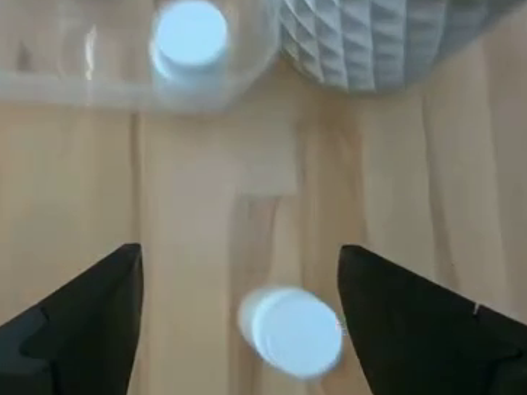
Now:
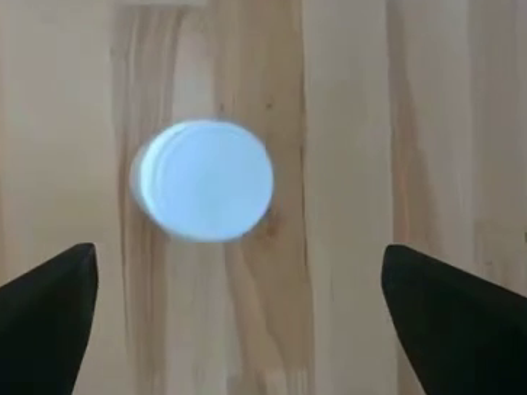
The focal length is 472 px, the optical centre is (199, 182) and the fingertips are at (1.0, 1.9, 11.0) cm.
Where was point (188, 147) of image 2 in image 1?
[281, 308]
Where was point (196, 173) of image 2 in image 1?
[289, 328]
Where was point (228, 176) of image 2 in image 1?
[310, 331]
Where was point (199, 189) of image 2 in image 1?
[290, 338]
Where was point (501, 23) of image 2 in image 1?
out of view
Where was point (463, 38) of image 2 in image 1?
[495, 217]
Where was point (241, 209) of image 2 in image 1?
[318, 351]
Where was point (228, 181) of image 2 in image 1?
[309, 335]
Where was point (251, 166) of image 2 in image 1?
[325, 326]
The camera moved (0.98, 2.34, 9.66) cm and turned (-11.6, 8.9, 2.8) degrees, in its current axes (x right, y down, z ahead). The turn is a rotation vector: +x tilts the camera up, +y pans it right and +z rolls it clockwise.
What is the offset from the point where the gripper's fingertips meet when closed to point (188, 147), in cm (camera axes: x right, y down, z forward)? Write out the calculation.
Same point in image 1: (281, 308)
Lens distortion: small
Corrected for the turn = (281, 308) rotated by (11.6, -8.9, -2.8) degrees = (209, 206)
Disparity in y = 206 − 147 = 59 px
Pixels from centre = 206 − 182 = 24 px
Depth = (focal length × move down − pixels from centre × move ahead) / disparity = (472 × 2.34 − 24 × 9.66) / 59 = (1104.48 − 231.84) / 59 = 872.64 / 59 = 14.8 cm
Right of the camera = (x − centre x) × depth / focal length = (188 − 199) × 14.8 / 472 = -0.3 cm
Down from the camera = (y − centre y) × depth / focal length = (147 − 182) × 14.8 / 472 = -1.1 cm
Offset = (right, down, depth) − fingertips = (-0.3, -1.1, 14.8) − (1.0, 1.9, 11.0) = (-1.3, -3.0, 3.8) cm
Between the fingers? no
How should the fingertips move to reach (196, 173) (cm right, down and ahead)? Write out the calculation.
Same point in image 1: (289, 328)
Lens distortion: small
Corrected for the turn = (289, 328) rotated by (11.6, -8.9, -2.8) degrees = (217, 224)
Disparity in y = 224 − 173 = 51 px
Pixels from centre = 224 − 182 = 42 px
Depth = (focal length × move down − pixels from centre × move ahead) / disparity = (472 × 2.34 − 42 × 9.66) / 51 = (1104.48 − 405.72) / 51 = 698.76 / 51 = 13.7 cm
Right of the camera = (x − centre x) × depth / focal length = (196 − 199) × 13.7 / 472 = -0.1 cm
Down from the camera = (y − centre y) × depth / focal length = (173 − 182) × 13.7 / 472 = -0.3 cm
Offset = (right, down, depth) − fingertips = (-0.1, -0.3, 13.7) − (1.0, 1.9, 11.0) = (-1.1, -2.2, 2.7) cm
Between the fingers? no
